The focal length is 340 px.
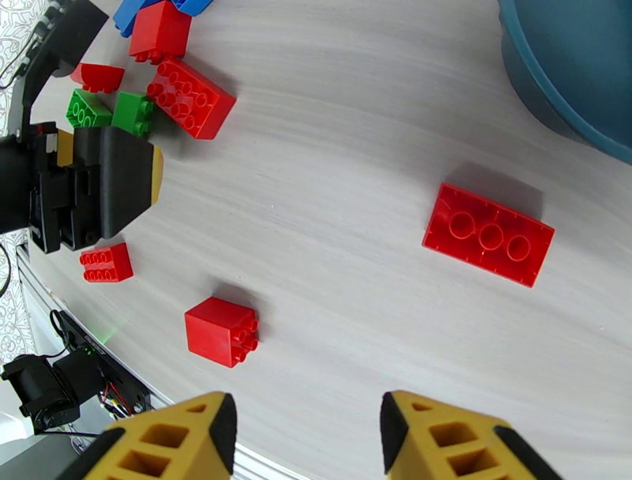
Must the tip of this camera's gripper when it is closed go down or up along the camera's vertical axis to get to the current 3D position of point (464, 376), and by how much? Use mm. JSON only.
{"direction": "down", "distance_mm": 34}

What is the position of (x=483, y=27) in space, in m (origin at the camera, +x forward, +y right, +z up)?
(0.130, 0.092, 0.116)

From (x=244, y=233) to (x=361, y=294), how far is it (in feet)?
0.271

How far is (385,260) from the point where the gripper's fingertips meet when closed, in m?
0.107

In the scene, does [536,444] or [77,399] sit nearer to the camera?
[536,444]

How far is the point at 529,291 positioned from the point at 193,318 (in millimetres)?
207

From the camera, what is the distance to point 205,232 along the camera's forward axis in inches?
8.80

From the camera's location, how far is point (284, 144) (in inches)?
7.40

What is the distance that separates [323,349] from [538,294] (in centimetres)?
13.9

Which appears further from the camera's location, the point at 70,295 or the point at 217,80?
the point at 70,295

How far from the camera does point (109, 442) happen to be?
0.054 meters

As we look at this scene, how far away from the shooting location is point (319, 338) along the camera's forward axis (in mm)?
210

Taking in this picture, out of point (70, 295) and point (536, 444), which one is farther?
point (70, 295)

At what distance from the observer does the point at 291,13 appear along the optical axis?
0.166 meters

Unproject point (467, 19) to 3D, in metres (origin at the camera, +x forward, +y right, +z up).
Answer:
(0.132, 0.084, 0.121)

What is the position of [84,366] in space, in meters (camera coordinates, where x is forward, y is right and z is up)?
(0.306, -0.276, -0.149)

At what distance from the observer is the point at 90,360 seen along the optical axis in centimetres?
31.6

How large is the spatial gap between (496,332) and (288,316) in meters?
0.131

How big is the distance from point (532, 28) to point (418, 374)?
195mm

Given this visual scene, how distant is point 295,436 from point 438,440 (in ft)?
0.680

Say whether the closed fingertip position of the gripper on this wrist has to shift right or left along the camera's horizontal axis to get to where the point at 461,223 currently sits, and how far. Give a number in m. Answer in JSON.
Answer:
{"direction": "right", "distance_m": 0.066}

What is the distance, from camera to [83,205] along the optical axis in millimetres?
139

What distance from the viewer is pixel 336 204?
18.5 centimetres

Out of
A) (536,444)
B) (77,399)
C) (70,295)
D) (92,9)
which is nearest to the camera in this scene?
(92,9)

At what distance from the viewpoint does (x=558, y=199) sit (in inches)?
5.44

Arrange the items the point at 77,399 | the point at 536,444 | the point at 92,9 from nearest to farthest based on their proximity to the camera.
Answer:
the point at 92,9
the point at 536,444
the point at 77,399

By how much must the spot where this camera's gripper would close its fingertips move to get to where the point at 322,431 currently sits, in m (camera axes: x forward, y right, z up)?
(0.139, 0.005, -0.097)
